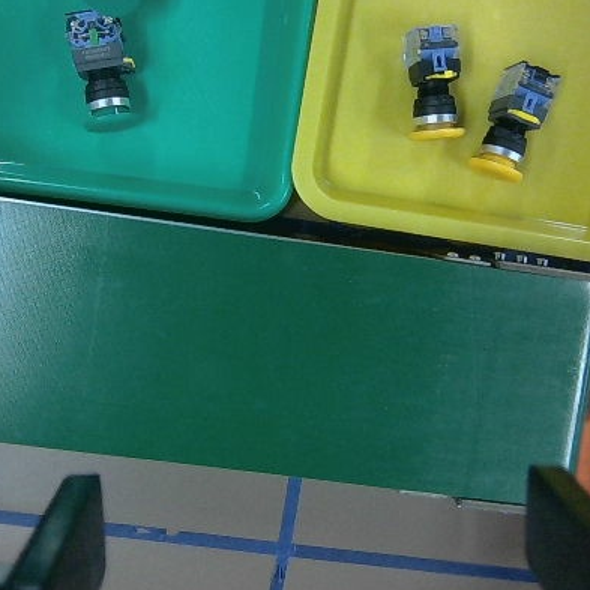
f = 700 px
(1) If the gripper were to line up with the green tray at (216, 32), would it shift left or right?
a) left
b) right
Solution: a)
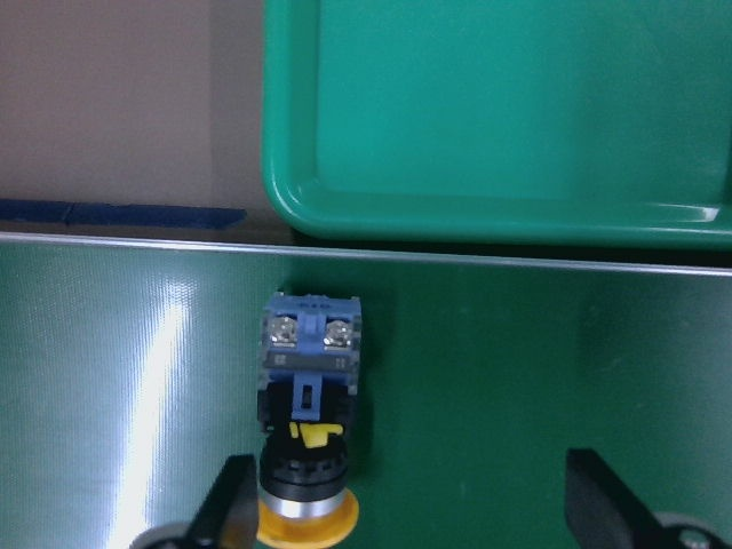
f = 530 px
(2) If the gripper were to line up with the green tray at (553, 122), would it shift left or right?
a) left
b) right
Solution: b)
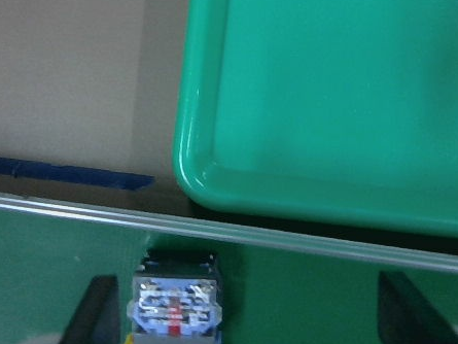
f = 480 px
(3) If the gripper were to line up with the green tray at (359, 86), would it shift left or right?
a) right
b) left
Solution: a)
